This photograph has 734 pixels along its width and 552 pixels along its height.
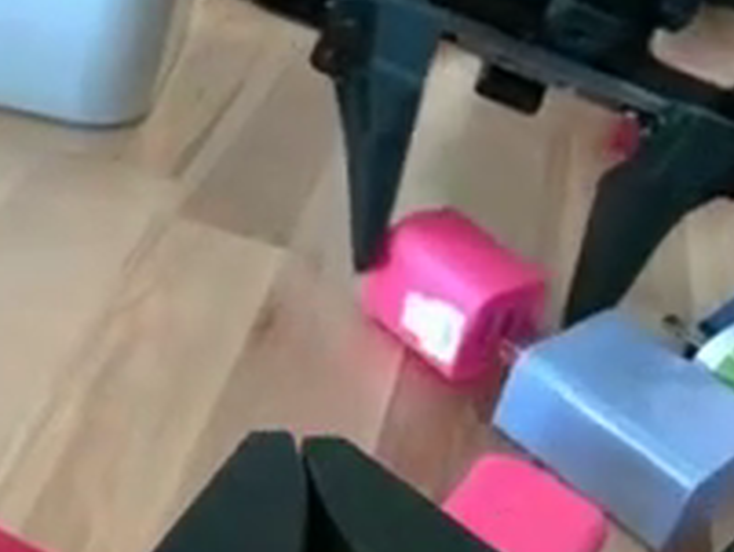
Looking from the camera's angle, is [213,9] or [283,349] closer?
[283,349]

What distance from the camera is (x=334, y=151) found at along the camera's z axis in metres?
0.453

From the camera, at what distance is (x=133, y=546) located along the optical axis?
0.872ft

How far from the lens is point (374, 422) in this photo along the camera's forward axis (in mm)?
324

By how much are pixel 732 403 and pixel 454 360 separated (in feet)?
0.239

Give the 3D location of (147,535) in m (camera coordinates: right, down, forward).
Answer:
(-0.051, 0.060, 0.269)

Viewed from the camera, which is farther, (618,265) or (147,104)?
(147,104)

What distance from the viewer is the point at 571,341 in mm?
332

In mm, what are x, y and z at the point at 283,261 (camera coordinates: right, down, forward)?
(-28, -5, 382)

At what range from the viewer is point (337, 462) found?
0.326ft

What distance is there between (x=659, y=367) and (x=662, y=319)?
75 millimetres

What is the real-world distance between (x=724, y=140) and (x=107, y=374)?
197mm

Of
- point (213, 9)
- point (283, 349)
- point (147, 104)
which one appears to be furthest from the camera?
point (213, 9)

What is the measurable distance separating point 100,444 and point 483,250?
0.128 metres

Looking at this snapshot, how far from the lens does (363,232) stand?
357 millimetres

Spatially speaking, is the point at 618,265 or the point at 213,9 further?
the point at 213,9

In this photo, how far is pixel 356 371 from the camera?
341 millimetres

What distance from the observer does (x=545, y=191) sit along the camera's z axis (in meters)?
0.459

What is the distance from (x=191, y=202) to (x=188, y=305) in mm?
60

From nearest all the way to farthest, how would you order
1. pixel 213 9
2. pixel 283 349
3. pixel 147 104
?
pixel 283 349 < pixel 147 104 < pixel 213 9

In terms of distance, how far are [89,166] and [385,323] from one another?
12.4cm

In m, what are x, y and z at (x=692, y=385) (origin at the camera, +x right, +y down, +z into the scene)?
(0.083, 0.029, 0.325)

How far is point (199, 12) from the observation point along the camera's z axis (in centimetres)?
54.8
